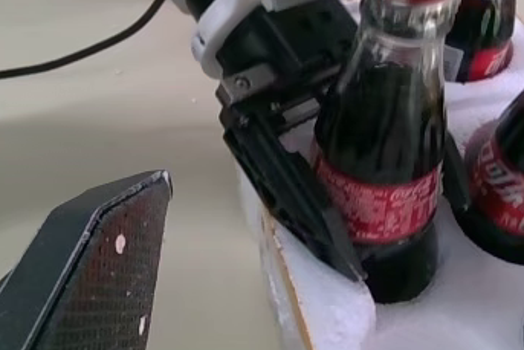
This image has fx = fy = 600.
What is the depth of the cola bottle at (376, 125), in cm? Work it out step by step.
Real size ≈ 4.7 cm
Edges: (317, 121), (445, 131)
Apparent size = sqrt((445 - 317)^2 + (131 - 121)^2) = 128 px
Depth = focal length * real size / apparent size = 600 * 4.7 / 128 = 22.0 cm
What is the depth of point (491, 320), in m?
0.26
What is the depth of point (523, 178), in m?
0.25
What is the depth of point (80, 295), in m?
0.07
